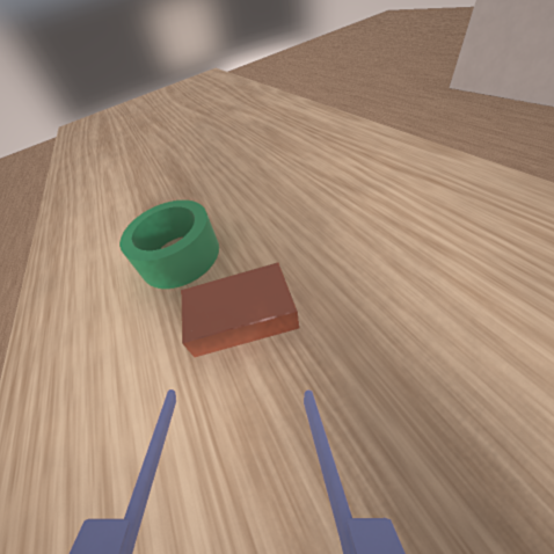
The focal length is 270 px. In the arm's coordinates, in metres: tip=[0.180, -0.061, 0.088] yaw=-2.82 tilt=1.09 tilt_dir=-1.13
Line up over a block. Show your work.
Block: pixel (237, 311)
Where the gripper would land if lowered straight down: (262, 425)
Error right in the picture ≈ -0.013 m
Error up in the picture ≈ 0.082 m
Picture right, in the arm's axes = (cos(yaw), sin(yaw)) = (cos(-2.82), sin(-2.82)) = (-0.949, -0.316)
Picture up, in the arm's axes = (-sin(yaw), cos(yaw)) = (0.316, -0.949)
Move = error right · picture right + error up · picture up = -0.013 · (-0.949, -0.316) + 0.082 · (0.316, -0.949) = (0.038, -0.074) m
Target = tip + move = (0.180, -0.061) + (0.038, -0.074) = (0.218, -0.135) m
Distance to move = √(0.038² + (-0.074)²) = 0.083 m
Already lined up (within 0.02 m)? 0.083 ≥ 0.02, so no
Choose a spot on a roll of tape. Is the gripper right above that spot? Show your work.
Roll of tape: pixel (163, 231)
Where the gripper would land if lowered straight down: (262, 425)
Error right in the picture ≈ -0.118 m
Error up in the picture ≈ 0.229 m
Picture right, in the arm's axes = (cos(yaw), sin(yaw)) = (cos(-2.82), sin(-2.82)) = (-0.949, -0.316)
Picture up, in the arm's axes = (-sin(yaw), cos(yaw)) = (0.316, -0.949)
Move = error right · picture right + error up · picture up = -0.118 · (-0.949, -0.316) + 0.229 · (0.316, -0.949) = (0.184, -0.180) m
Target = tip + move = (0.180, -0.061) + (0.184, -0.180) = (0.364, -0.241) m
Distance to move = √(0.184² + (-0.180)²) = 0.257 m
Lined up (within 0.02 m)? 0.257 ≥ 0.02, so no
